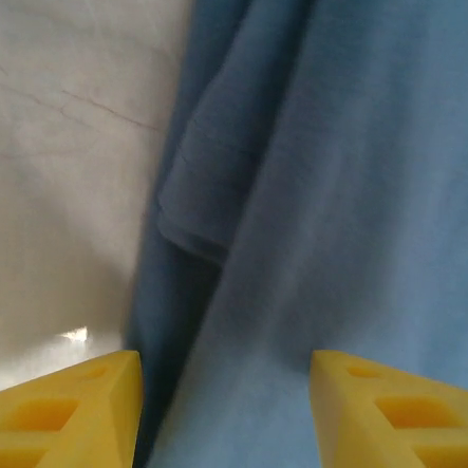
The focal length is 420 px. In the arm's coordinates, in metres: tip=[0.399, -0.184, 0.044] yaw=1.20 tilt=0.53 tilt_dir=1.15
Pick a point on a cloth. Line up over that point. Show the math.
Cloth: pixel (360, 199)
Going straight down, the gripper lands at: (216, 360)
Gap right in the image ≈ 0.044 m
Gap up in the image ≈ 0.030 m
Image right, in the arm's axes = (cos(yaw), sin(yaw)) = (cos(1.20), sin(1.20)) = (0.362, 0.932)
Image up, in the arm's axes = (-sin(yaw), cos(yaw)) = (-0.932, 0.362)
Move = gap right × image right + gap up × image up = 0.044 × (0.362, 0.932) + 0.030 × (-0.932, 0.362) = (-0.012, 0.052) m
New position = tip + move = (0.399, -0.184) + (-0.012, 0.052) = (0.387, -0.132) m
Length of the move = √((-0.012)² + 0.052²) = 0.053 m
Lined up to begin with (within 0.02 m)? 0.053 ≥ 0.02, so no
